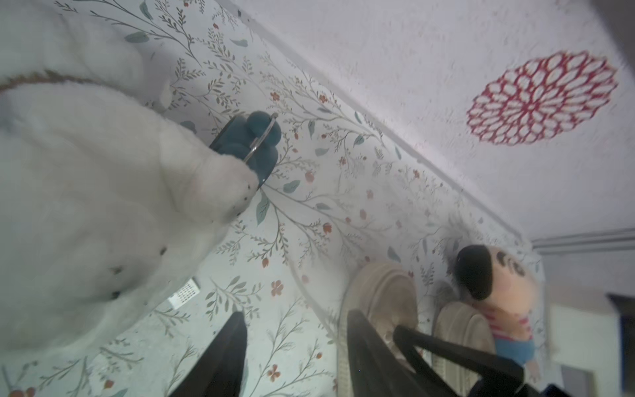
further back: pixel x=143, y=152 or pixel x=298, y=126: Pixel x=298, y=126.
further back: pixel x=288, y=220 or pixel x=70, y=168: Pixel x=288, y=220.
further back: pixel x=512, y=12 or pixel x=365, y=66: Pixel x=365, y=66.
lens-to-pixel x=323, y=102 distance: 36.9 cm.
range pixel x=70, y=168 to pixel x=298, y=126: 26.4 cm.
